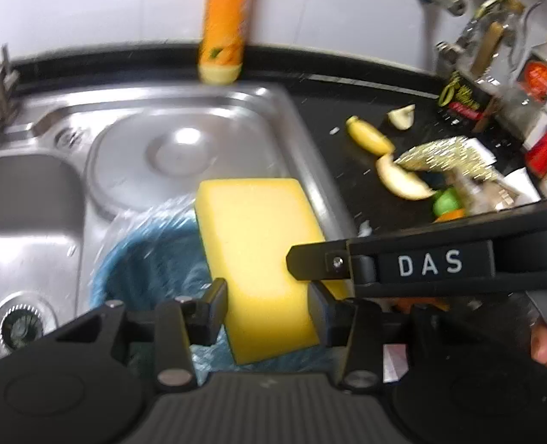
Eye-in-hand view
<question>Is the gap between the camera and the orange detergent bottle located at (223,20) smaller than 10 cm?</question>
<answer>no</answer>
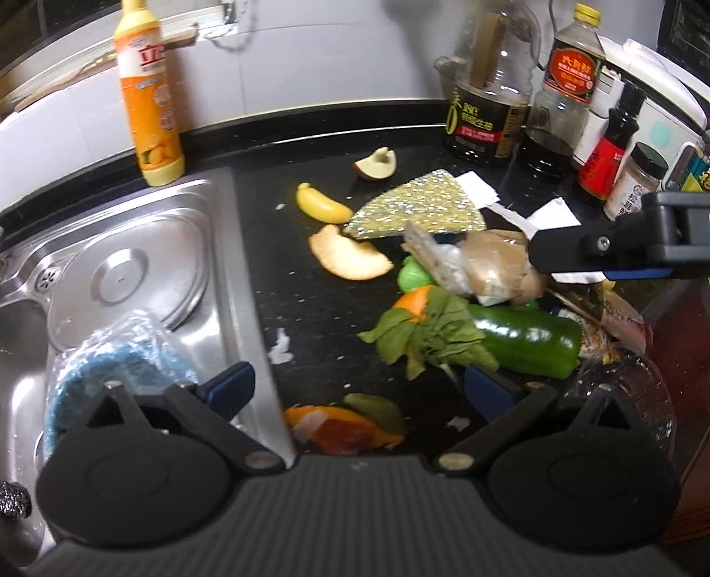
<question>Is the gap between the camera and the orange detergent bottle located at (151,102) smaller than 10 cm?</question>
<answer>no</answer>
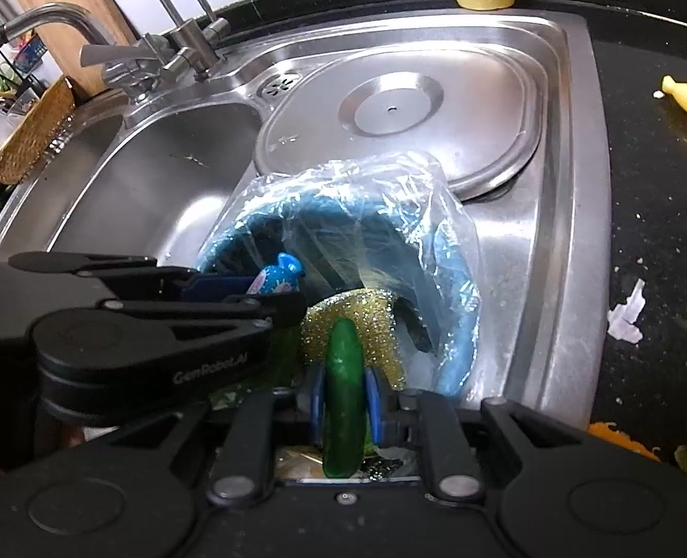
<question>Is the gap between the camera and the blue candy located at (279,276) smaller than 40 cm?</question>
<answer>yes</answer>
